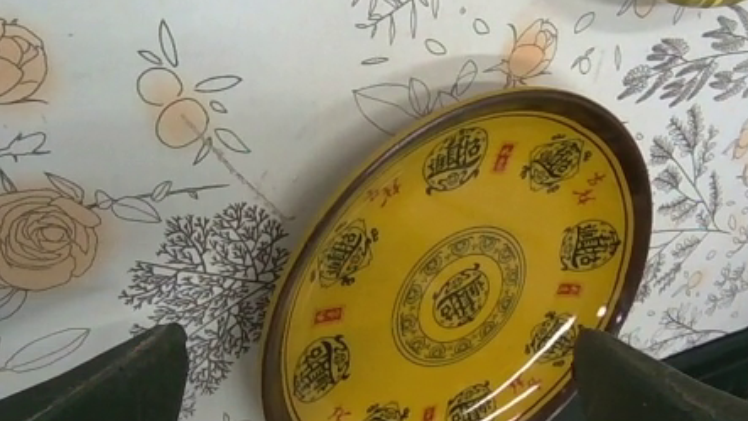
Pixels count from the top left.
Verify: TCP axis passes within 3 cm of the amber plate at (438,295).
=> no
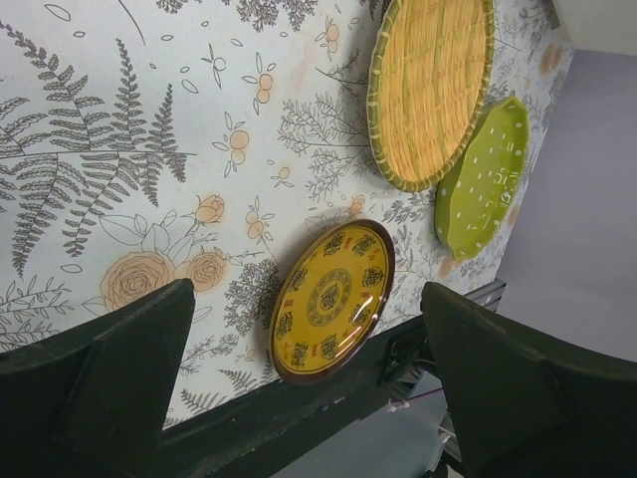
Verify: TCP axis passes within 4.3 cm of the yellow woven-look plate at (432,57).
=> no
